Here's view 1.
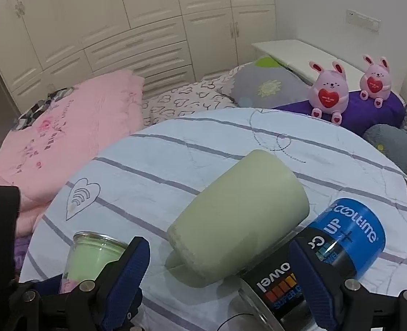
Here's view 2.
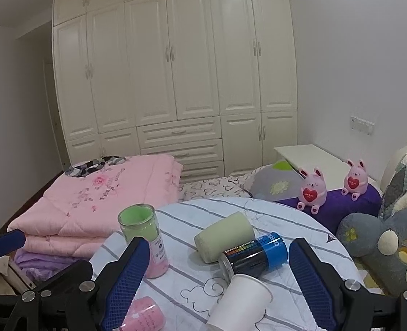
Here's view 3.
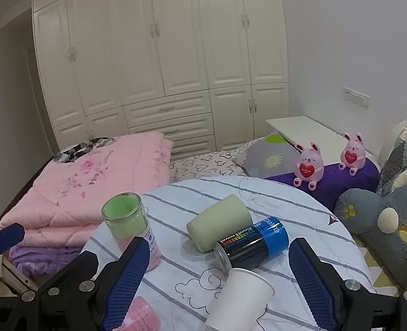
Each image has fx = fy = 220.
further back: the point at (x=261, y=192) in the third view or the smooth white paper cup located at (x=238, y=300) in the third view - the point at (x=261, y=192) in the third view
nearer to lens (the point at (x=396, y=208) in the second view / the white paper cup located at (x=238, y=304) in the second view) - the white paper cup located at (x=238, y=304) in the second view
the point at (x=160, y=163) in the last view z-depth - 1266 mm
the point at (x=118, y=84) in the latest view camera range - 1798 mm
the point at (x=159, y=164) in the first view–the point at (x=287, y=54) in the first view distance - 1247 mm
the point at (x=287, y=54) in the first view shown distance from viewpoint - 1176 mm
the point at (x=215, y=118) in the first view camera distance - 342 mm
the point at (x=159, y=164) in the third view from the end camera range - 293 mm
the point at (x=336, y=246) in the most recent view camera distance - 330 mm
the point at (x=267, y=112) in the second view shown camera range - 2061 mm
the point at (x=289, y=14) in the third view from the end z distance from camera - 1379 mm
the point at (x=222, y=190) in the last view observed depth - 540 mm
